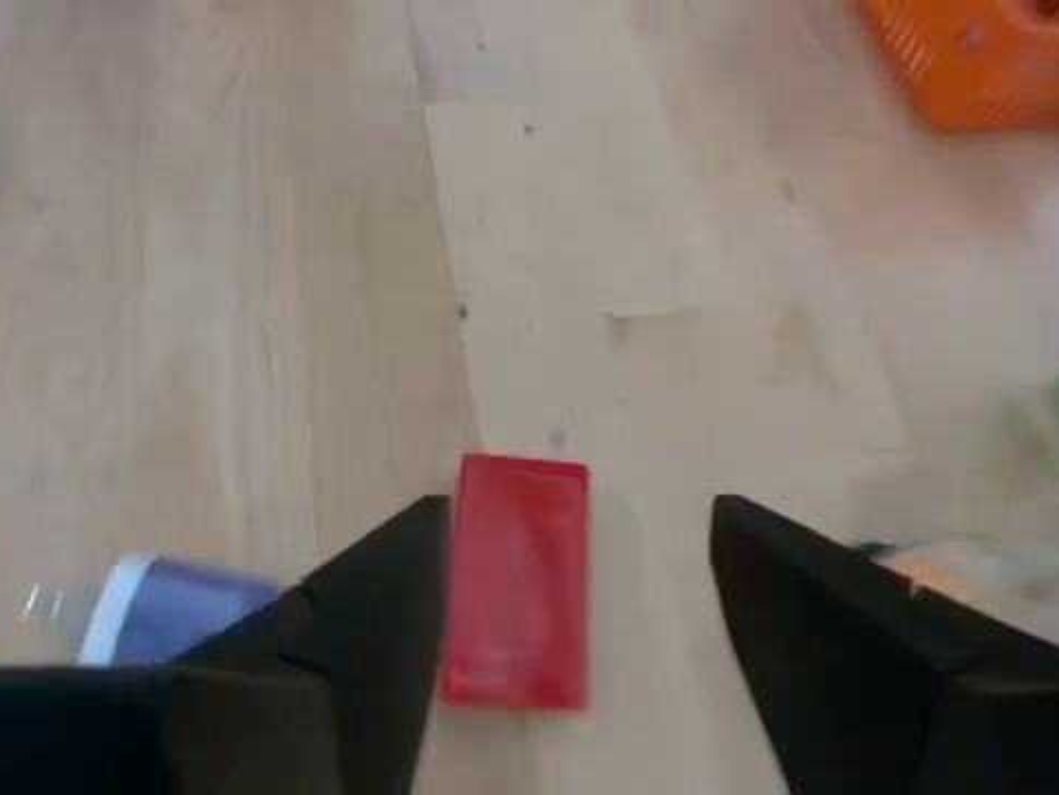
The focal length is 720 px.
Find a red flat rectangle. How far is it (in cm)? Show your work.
Position in the image: (519, 579)
Endpoints: (513, 710), (531, 461)
Size in the image = sqrt((531 - 513)^2 + (710 - 461)^2) = 250 px
Real size: about 5.7 cm
Distance from the camera = focal length * real size / size in the image = 720 * 5.7 / 250 = 16.4 cm
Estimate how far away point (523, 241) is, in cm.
22.8
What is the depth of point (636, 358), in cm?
21.5
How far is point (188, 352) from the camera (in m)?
0.195
